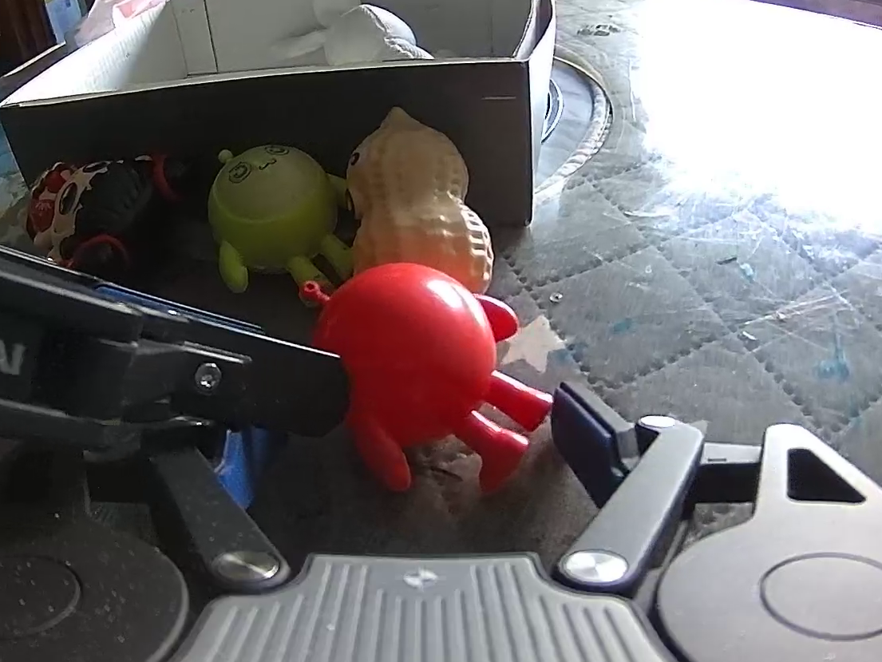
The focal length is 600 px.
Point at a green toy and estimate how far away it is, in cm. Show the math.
Pixel: (271, 203)
Edges: (271, 144), (283, 269)
Apparent size = √((283 − 271)² + (269 − 144)²) = 126 px
Real size ≈ 4.5 cm
Distance = focal length × real size / apparent size = 600 × 4.5 / 126 = 21.4 cm
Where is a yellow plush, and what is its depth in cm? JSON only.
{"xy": [409, 177], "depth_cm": 19.2}
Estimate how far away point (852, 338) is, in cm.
16.9
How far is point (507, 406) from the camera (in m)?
0.139
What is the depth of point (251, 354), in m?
0.104
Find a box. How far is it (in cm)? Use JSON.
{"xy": [471, 26], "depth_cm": 37.1}
